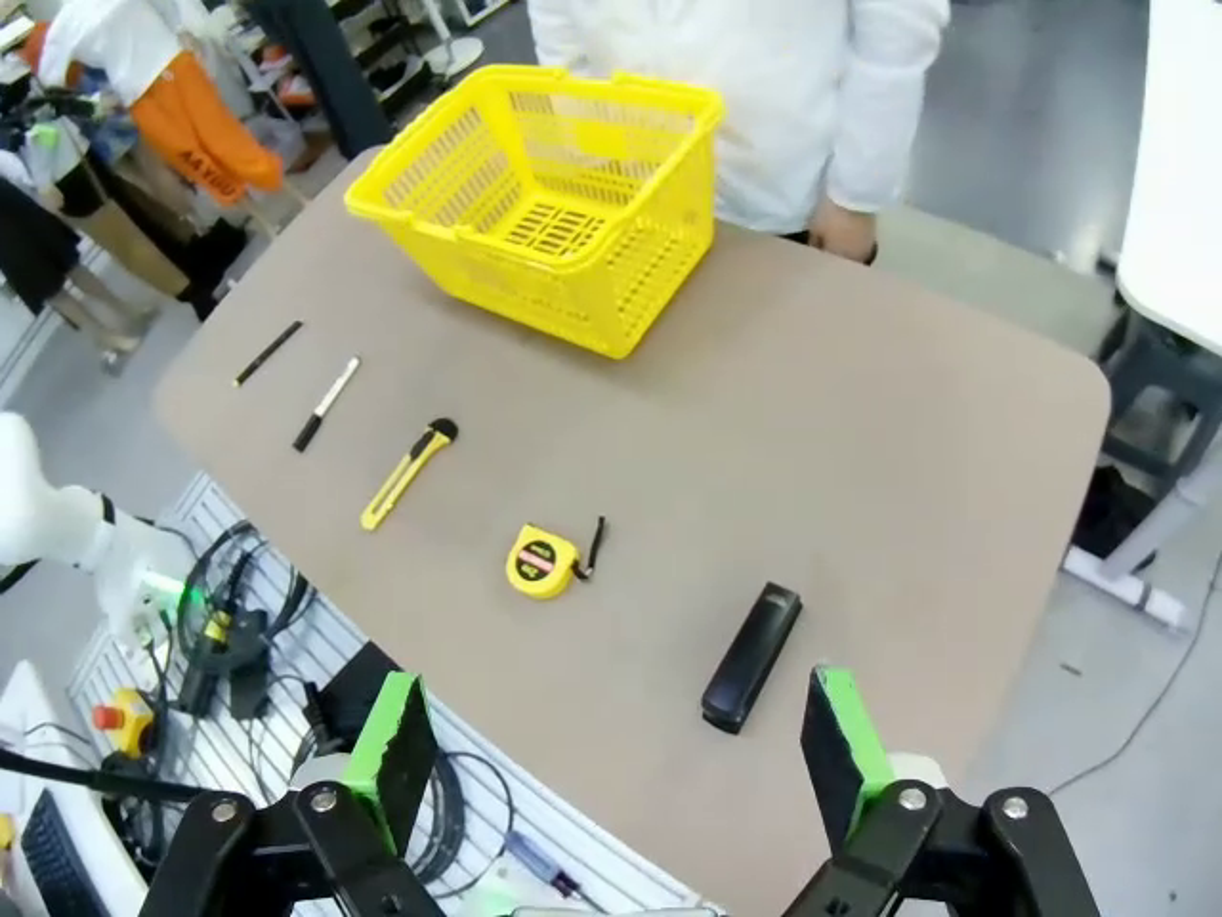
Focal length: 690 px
Prompt: How long is the stapler from one end to the other (cm)? Roughly is fine. Answer in a sentence.
Response: I'd say 12 cm.

